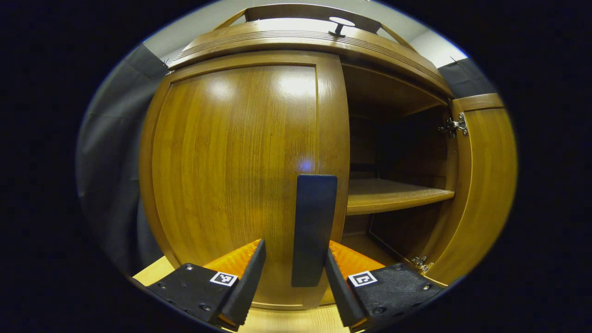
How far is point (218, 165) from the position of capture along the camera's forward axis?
0.14m

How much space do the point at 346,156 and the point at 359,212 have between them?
7.7cm

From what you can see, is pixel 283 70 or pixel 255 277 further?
pixel 283 70

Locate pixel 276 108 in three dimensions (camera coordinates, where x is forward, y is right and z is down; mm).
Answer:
(139, -17, -70)

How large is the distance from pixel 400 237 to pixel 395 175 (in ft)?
0.74

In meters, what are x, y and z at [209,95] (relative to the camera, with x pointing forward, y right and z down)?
(0.132, -0.099, -0.098)

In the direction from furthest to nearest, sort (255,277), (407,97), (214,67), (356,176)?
1. (356,176)
2. (407,97)
3. (214,67)
4. (255,277)

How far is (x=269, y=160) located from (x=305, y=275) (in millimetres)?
137

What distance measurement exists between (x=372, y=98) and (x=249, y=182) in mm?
321

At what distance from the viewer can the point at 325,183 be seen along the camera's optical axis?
4.14 inches

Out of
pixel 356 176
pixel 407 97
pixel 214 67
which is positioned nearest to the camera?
pixel 214 67

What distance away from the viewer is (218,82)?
131 mm

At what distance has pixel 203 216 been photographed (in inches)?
5.63

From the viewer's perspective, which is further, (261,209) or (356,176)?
(356,176)

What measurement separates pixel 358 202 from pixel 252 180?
0.432 ft

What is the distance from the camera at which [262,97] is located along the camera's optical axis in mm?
137

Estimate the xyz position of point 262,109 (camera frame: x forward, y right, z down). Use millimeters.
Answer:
(139, -32, -70)

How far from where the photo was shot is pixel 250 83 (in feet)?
0.44

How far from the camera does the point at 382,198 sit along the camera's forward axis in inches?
7.29

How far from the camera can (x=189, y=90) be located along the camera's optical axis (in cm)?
12.9

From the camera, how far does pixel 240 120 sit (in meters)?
0.14

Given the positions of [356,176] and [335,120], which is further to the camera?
[356,176]

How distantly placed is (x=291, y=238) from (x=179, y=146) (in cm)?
17.8
